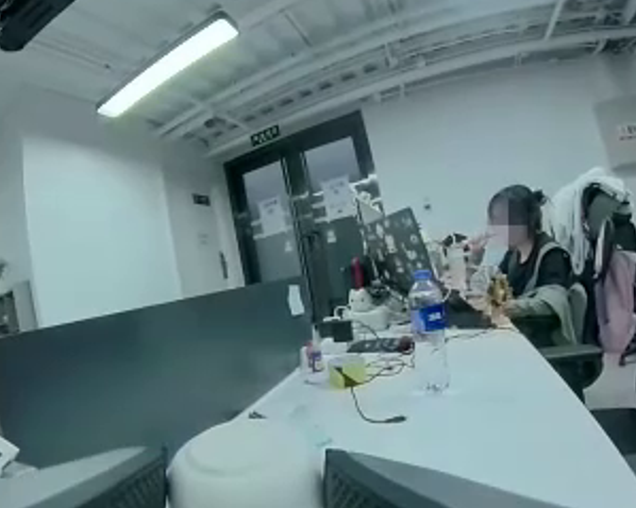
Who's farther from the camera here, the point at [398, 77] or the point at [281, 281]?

the point at [398, 77]

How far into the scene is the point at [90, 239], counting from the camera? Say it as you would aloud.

two hundred eleven centimetres

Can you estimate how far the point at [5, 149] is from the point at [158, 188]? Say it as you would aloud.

one hundred forty-five centimetres

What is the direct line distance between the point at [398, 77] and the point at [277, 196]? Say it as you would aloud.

one hundred eighty-six centimetres

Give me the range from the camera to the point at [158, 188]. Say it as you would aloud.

two hundred ninety-six centimetres

